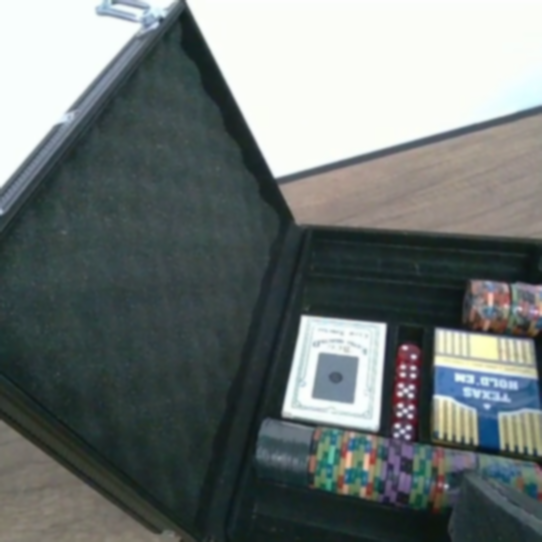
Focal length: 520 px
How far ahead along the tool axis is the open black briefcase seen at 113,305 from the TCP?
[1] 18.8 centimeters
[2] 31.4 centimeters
1
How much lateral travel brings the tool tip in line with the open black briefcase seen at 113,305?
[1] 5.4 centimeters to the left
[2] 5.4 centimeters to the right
1
